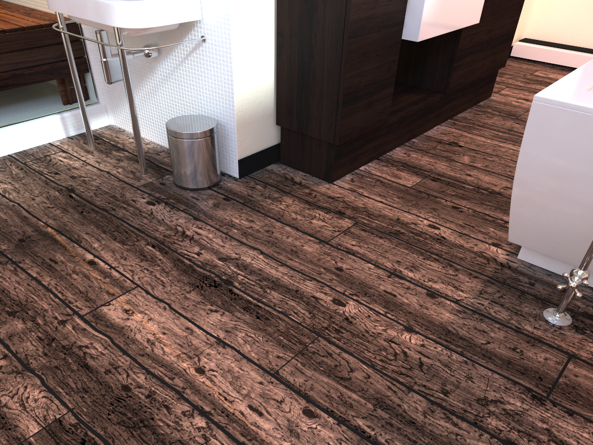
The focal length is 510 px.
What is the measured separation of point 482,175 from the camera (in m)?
2.49

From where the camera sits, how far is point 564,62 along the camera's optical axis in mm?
4170

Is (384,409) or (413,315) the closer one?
(384,409)

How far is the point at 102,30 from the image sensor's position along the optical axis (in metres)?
2.10

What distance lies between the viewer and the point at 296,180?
2.40 meters

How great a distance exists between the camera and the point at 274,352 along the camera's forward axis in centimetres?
150

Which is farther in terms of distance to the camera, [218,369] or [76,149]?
[76,149]

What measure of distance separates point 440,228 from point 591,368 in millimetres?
783

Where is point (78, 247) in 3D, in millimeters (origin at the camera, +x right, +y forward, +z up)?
(-808, 1901, -15)

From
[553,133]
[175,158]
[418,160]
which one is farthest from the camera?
[418,160]

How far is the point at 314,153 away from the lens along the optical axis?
2367 millimetres

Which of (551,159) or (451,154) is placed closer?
(551,159)

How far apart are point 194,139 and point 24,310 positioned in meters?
0.93

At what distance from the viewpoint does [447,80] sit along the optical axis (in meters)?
2.86

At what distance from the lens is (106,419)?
1301 millimetres

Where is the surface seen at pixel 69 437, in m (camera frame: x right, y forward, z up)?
(-0.56, 1.26, -0.48)

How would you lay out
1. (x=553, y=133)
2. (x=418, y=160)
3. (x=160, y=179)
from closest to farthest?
(x=553, y=133) < (x=160, y=179) < (x=418, y=160)

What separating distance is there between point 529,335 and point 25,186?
2.11 m

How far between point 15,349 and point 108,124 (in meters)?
1.75

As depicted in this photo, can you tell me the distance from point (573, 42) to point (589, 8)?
266 millimetres

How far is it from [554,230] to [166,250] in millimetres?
1338

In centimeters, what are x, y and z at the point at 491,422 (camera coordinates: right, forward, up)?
(50, 132, -46)

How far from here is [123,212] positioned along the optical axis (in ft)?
6.93
